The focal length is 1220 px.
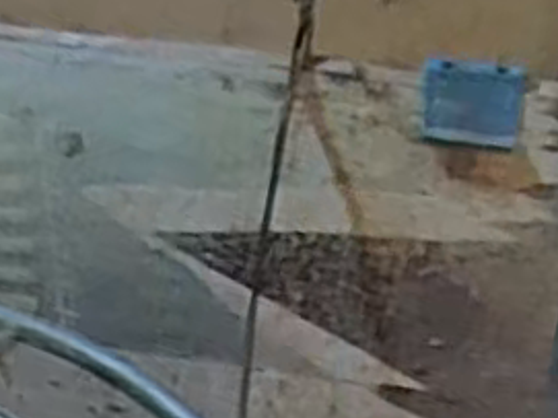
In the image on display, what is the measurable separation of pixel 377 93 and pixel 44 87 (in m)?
0.261

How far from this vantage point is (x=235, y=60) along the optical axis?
891mm

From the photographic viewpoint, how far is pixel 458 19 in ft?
4.580

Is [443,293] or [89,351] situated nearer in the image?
[89,351]

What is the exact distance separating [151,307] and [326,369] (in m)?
0.154

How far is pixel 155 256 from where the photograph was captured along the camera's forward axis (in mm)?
991

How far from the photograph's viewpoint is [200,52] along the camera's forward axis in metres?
0.895

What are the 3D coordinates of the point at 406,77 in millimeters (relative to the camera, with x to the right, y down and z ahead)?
(89, -92, 871)

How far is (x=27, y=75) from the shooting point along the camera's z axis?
3.082 feet

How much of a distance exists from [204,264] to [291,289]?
0.074 meters

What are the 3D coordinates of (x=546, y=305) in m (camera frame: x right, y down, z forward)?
(0.193, 0.070, 0.901)

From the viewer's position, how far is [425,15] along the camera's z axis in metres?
1.365

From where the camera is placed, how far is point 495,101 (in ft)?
2.751

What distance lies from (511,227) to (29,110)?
0.381 m

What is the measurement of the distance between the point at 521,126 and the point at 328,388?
0.293 m

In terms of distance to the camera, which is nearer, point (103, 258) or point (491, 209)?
point (491, 209)

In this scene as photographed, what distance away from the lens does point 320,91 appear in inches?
34.48

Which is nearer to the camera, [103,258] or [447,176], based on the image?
[447,176]

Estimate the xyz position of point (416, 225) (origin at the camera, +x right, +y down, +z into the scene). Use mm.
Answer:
(100, 12, 903)

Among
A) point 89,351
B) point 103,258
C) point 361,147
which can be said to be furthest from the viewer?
point 103,258

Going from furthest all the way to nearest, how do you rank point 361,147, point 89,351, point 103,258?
1. point 103,258
2. point 361,147
3. point 89,351

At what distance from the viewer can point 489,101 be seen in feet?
2.755

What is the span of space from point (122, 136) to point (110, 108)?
0.025 m
